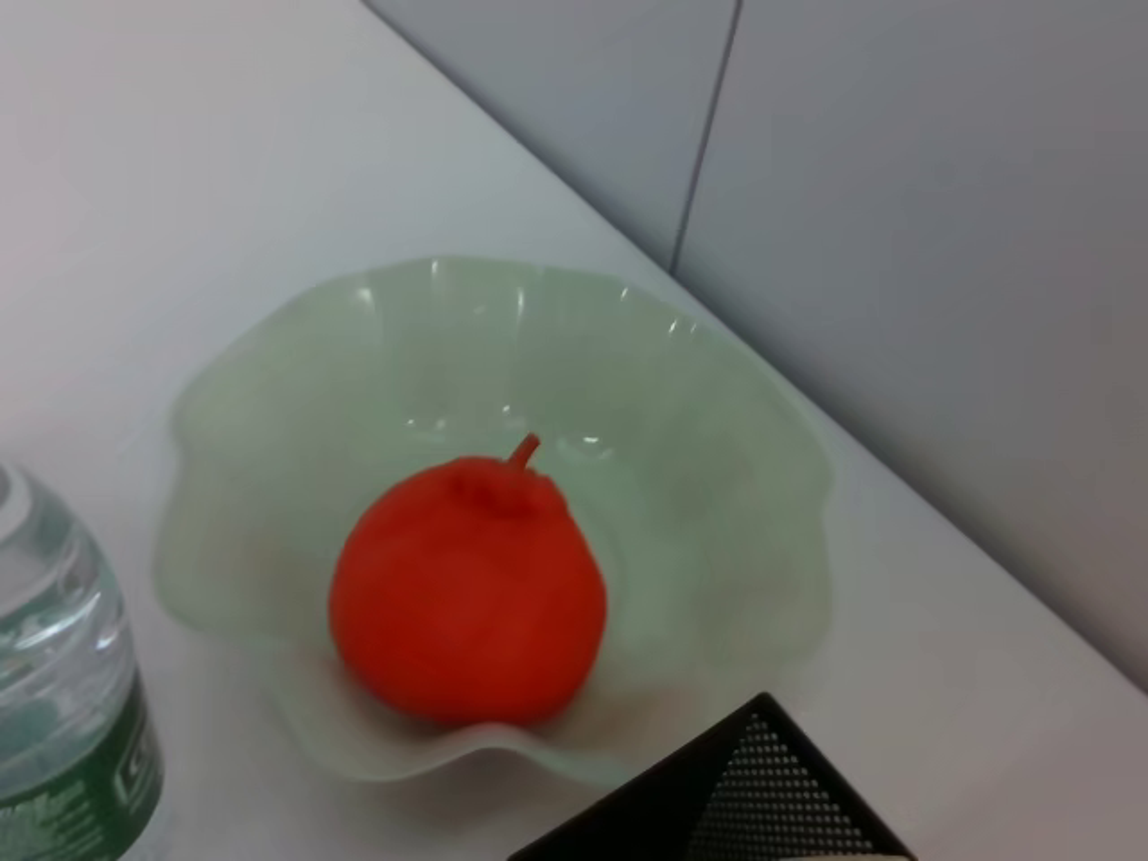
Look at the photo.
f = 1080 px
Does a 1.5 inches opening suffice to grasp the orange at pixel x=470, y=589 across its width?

no

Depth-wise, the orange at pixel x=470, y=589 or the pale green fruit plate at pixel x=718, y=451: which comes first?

the orange

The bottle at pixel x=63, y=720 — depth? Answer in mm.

roughly 226 millimetres

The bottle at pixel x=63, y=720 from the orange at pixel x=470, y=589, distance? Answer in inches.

roughly 4.4 inches

